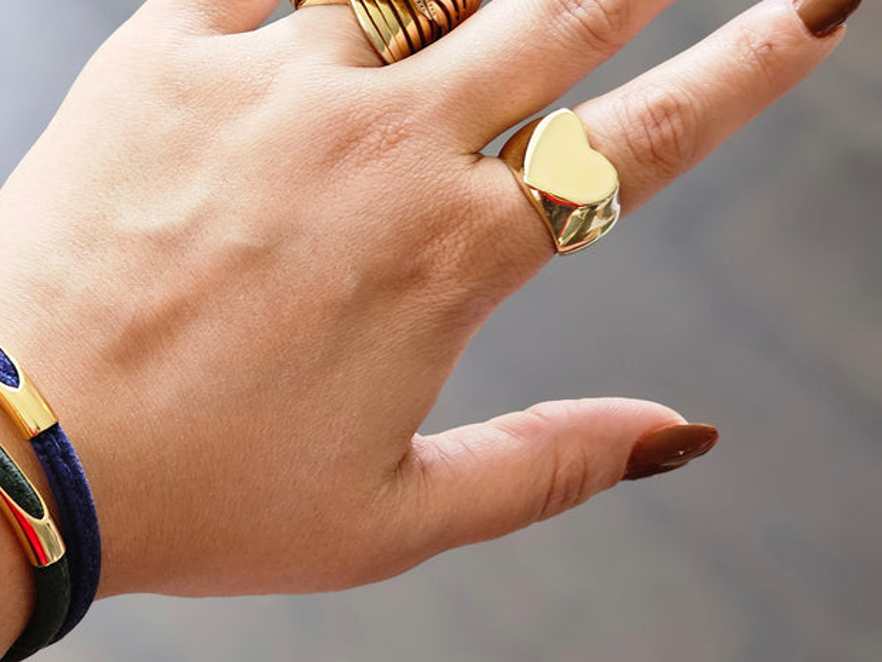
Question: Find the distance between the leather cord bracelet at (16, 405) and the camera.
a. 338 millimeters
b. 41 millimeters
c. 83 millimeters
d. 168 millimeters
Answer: a. 338 millimeters

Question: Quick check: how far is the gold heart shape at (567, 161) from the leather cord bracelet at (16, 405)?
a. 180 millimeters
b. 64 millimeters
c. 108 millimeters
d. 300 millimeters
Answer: c. 108 millimeters

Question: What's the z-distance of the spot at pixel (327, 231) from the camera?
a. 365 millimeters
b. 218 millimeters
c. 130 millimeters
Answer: a. 365 millimeters

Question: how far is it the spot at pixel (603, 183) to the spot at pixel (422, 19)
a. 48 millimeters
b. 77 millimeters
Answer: a. 48 millimeters

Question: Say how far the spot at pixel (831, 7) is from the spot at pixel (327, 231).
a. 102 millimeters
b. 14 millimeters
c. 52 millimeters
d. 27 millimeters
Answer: a. 102 millimeters

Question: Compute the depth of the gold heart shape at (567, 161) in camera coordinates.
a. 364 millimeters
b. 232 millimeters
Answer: a. 364 millimeters

